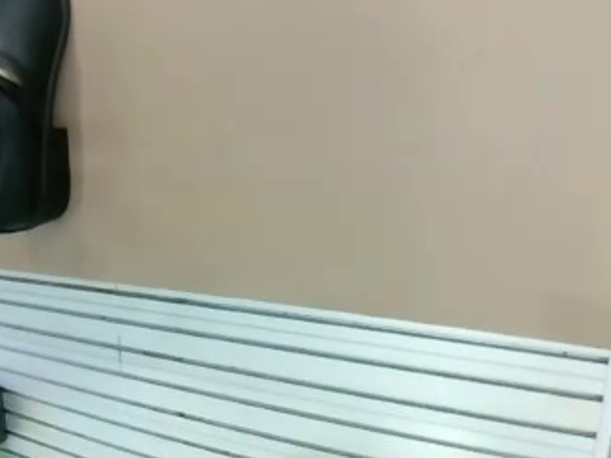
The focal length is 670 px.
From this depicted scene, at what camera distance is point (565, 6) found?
330 mm

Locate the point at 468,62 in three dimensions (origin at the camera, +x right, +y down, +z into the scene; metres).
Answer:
(0.089, -0.092, 0.358)

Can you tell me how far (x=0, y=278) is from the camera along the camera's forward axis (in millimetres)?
758

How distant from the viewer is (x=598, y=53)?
326 millimetres

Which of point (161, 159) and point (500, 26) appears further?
point (161, 159)

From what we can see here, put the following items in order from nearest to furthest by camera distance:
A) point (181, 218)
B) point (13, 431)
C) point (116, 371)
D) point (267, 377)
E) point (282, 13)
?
point (282, 13) < point (181, 218) < point (267, 377) < point (116, 371) < point (13, 431)

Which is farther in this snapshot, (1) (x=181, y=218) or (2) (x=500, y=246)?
(1) (x=181, y=218)

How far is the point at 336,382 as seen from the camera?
1.881 feet

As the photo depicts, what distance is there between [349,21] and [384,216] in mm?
116

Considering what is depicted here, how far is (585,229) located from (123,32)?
1.076 feet

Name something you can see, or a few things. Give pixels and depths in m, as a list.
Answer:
- slatted panel [254,406]: 0.615 m

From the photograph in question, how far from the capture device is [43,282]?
723mm

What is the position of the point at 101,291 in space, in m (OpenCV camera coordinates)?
(-0.212, 0.063, 0.684)

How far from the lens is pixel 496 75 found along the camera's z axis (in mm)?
353

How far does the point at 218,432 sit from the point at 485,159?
409mm

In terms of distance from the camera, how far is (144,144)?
462 mm

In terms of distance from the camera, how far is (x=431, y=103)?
37.1cm

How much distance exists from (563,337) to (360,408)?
25.1 cm
